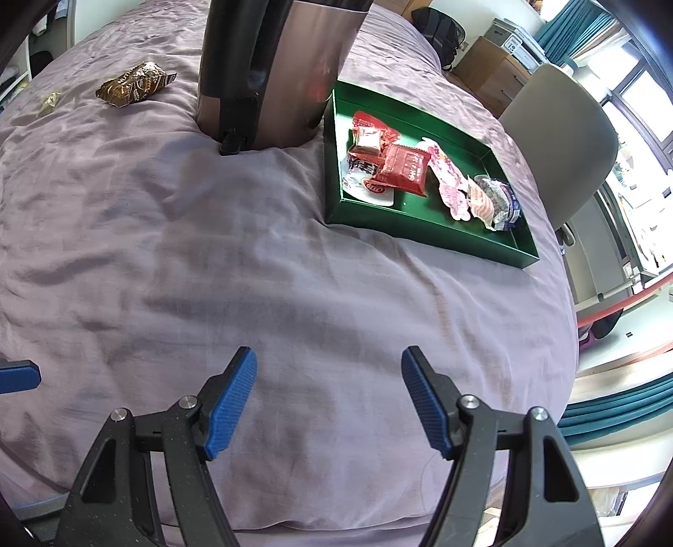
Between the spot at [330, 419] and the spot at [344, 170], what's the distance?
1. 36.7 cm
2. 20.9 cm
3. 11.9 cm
2

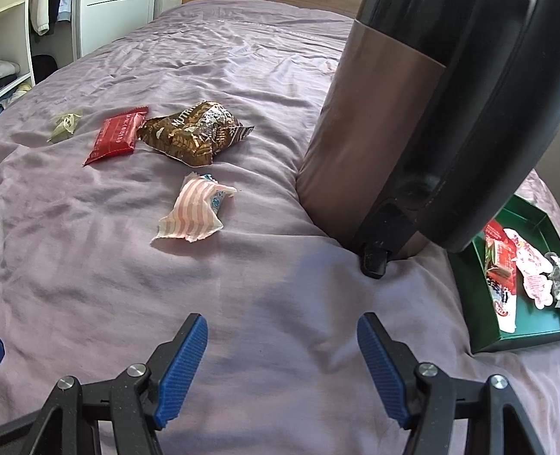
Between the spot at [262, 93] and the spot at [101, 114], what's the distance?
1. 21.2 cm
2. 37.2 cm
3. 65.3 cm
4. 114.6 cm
1

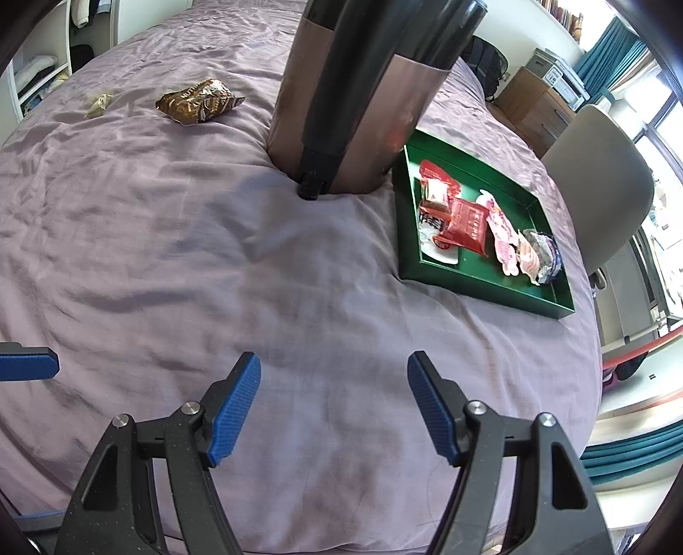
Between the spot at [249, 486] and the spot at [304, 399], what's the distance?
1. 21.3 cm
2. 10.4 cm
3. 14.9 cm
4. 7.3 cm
4

